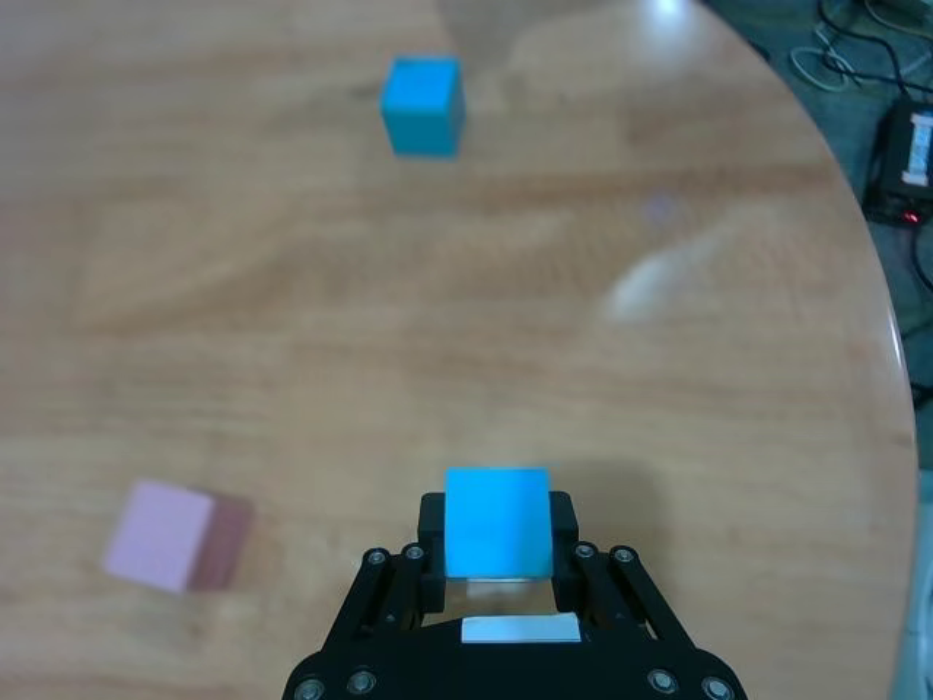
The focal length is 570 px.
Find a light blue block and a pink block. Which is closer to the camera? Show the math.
Light blue block: at (497, 509), depth: about 15.8 cm
Pink block: at (177, 543), depth: about 18.3 cm
Comparison: 15.8 < 18.3
Closer to the camera: light blue block
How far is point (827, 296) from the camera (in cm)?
21.9
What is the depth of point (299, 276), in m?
0.25
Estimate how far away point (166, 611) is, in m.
0.20
